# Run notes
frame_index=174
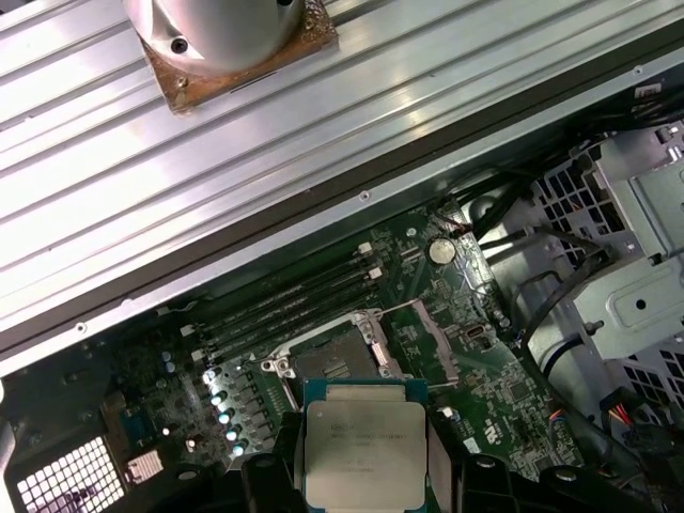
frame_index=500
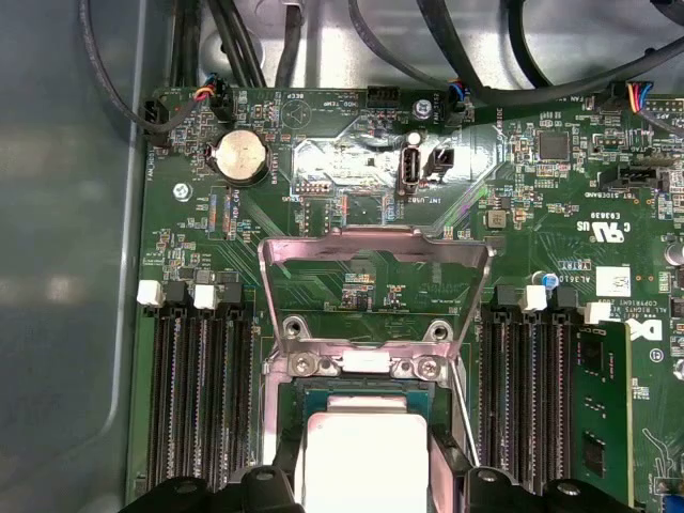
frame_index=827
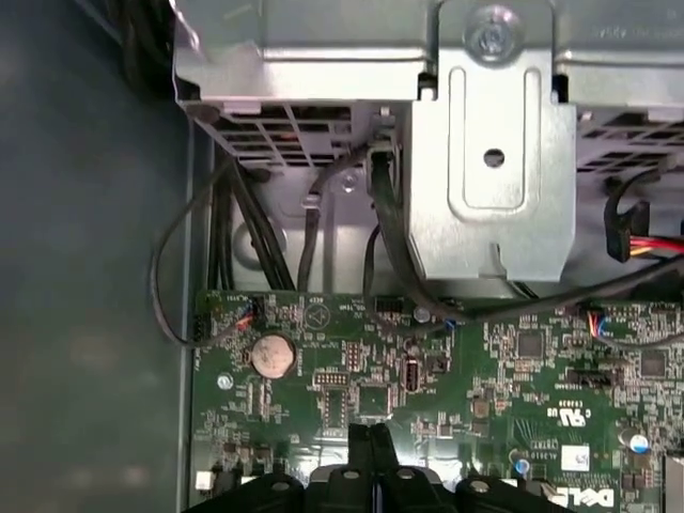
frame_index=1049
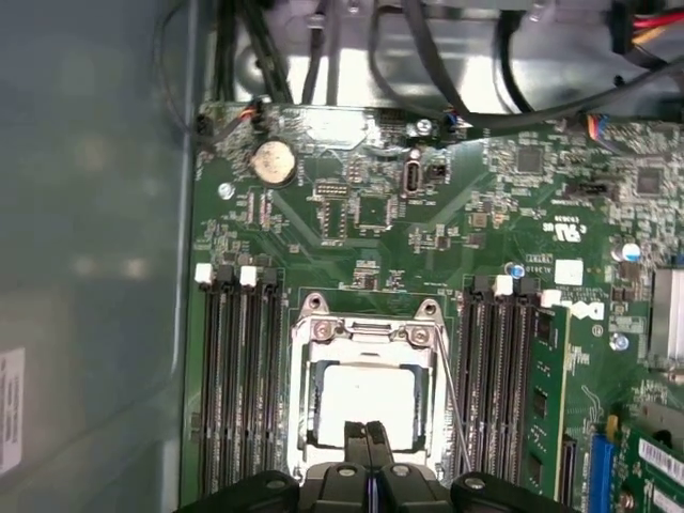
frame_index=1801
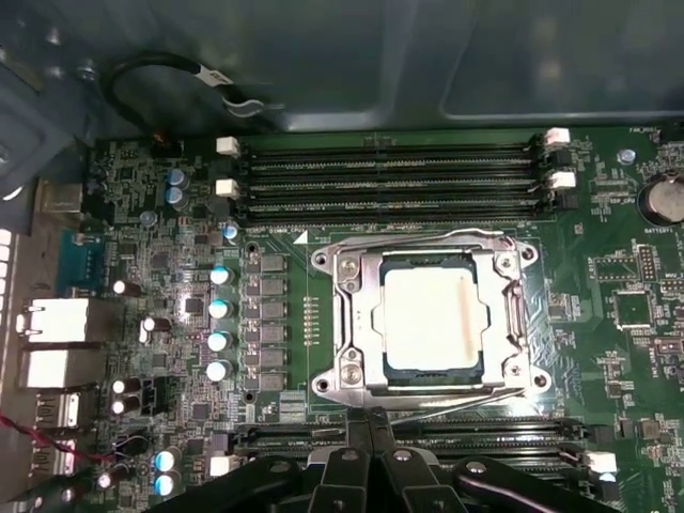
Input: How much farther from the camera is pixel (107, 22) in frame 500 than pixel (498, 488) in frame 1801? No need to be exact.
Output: 0.05 m.
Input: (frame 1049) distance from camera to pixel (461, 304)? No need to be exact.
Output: ~0.20 m.
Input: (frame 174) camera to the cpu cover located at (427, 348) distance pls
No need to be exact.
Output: ~0.33 m.
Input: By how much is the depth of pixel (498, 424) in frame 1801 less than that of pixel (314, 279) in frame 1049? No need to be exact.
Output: 0.03 m.
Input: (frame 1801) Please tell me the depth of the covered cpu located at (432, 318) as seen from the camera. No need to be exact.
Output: ~0.18 m.
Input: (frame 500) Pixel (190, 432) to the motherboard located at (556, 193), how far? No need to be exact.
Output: ~0.17 m.
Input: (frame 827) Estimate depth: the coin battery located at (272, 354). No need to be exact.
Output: ~0.20 m.
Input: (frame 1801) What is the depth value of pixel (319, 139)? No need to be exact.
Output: ~0.21 m.
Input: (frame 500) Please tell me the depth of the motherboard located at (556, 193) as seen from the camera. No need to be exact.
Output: ~0.16 m.
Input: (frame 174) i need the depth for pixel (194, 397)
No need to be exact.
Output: ~0.33 m.
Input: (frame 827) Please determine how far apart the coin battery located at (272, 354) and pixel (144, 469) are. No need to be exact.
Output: ~0.07 m.
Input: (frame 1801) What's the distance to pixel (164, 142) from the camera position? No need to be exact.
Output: ~0.19 m.
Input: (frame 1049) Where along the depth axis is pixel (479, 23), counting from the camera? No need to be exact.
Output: ~0.22 m.
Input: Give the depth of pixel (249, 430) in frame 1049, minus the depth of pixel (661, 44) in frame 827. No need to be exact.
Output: 0.08 m.
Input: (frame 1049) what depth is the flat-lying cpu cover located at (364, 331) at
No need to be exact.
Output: ~0.20 m.
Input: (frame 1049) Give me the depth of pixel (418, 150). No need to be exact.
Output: ~0.19 m.
